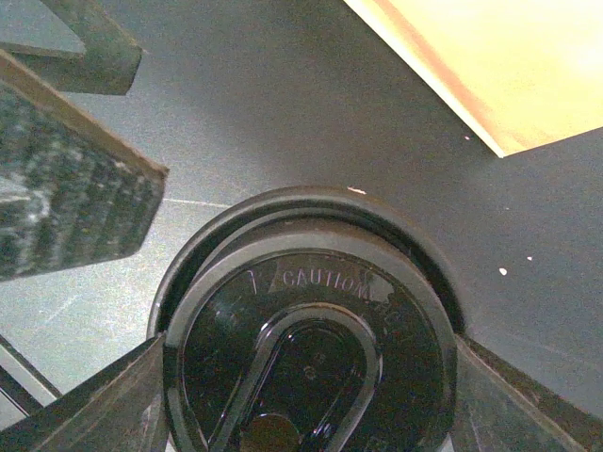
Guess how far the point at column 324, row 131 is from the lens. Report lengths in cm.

21.1cm

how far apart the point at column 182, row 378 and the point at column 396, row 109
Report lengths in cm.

18.3cm

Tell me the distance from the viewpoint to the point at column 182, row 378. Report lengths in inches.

3.4in

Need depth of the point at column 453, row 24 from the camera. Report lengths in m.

0.141m

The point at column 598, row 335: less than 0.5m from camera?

yes

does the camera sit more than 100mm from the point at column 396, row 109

yes

